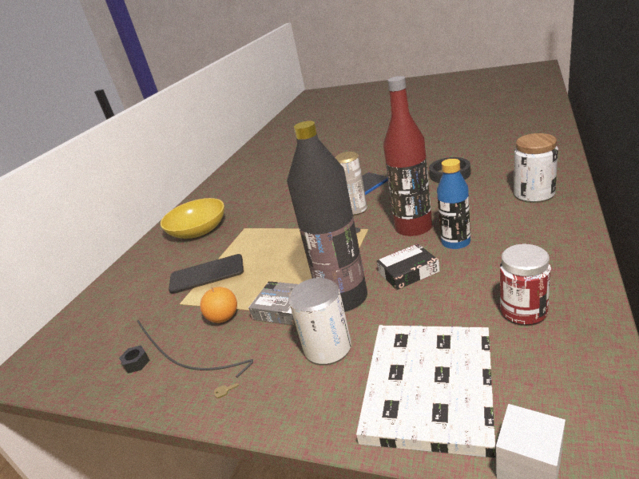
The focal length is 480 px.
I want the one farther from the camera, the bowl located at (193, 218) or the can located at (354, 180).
Between the bowl located at (193, 218) and the can located at (354, 180), the greater distance from the camera belongs to the bowl.
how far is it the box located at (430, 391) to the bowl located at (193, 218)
distance from the box located at (430, 391) to the bowl located at (193, 218) is roughly 79.5 cm
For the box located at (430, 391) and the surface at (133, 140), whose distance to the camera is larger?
Between the box located at (430, 391) and the surface at (133, 140), the object deeper in the scene is the surface at (133, 140).
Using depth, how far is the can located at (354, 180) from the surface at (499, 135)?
The Euclidean distance from the can located at (354, 180) to the surface at (499, 135) measures 50.8 cm.
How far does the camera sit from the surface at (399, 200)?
The surface at (399, 200) lies at roughly 92.3 cm from the camera.
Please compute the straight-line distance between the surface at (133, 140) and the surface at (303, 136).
The Euclidean distance from the surface at (133, 140) to the surface at (303, 136) measures 66.7 cm.
